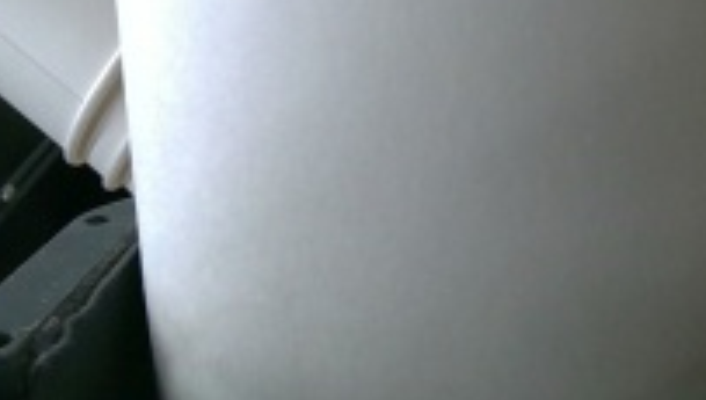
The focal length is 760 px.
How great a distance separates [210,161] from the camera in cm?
6.1

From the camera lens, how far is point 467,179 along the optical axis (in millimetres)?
54

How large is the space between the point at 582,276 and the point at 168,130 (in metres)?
0.035

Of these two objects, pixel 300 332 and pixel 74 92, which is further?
pixel 74 92

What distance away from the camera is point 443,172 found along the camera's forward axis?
54mm

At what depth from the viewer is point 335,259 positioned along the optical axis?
58 mm

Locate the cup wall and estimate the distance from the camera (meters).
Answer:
[509,200], 0.054 meters

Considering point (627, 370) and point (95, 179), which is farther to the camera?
point (95, 179)

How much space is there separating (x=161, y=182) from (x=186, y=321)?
0.042 feet

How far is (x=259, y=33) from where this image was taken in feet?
0.182

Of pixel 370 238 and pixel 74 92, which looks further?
pixel 74 92

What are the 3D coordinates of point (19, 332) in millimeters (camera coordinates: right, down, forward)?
(-28, 11, 65)

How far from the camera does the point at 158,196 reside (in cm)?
6.8

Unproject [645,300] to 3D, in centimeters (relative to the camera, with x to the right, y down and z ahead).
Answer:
(2.2, 0.8, 5.6)

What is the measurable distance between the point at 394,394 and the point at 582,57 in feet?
0.097

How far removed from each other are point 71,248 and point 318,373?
33 millimetres

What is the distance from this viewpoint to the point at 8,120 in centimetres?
139.9

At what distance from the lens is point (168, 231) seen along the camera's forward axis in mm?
67
